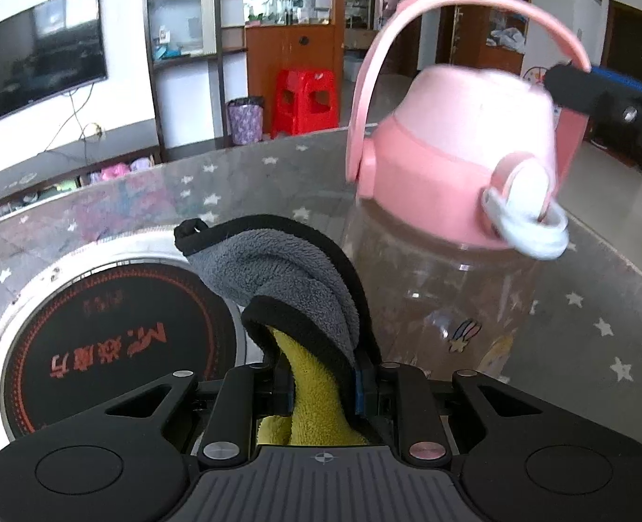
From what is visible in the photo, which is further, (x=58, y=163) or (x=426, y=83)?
(x=58, y=163)

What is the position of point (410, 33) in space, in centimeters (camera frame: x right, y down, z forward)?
(135.1, -346.6, 440.3)

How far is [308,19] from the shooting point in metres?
2.181

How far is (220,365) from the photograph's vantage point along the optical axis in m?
0.246

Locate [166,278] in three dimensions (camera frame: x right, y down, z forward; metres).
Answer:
(-0.149, 0.017, 0.315)

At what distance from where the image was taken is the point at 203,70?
6.219 feet

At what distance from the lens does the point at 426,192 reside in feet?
0.416

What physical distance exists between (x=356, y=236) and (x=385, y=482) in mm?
121

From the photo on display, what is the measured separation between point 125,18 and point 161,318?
2204 millimetres

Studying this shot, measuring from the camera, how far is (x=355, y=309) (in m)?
0.113

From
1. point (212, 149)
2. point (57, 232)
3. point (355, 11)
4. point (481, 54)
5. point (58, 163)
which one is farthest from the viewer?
point (355, 11)

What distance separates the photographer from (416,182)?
0.421 ft

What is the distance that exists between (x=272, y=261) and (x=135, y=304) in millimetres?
233

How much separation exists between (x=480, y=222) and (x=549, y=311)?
23.9 centimetres

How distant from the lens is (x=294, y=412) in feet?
0.315

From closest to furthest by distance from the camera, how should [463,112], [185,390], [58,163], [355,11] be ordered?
1. [185,390]
2. [463,112]
3. [58,163]
4. [355,11]

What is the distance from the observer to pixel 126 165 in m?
1.646

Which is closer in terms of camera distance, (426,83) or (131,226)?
(426,83)

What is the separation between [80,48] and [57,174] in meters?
0.814

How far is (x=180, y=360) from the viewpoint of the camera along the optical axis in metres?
0.246

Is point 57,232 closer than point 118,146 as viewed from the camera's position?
Yes

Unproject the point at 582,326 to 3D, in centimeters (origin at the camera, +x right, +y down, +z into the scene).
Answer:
(25.7, 6.4, 26.9)

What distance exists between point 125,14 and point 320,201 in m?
2.126
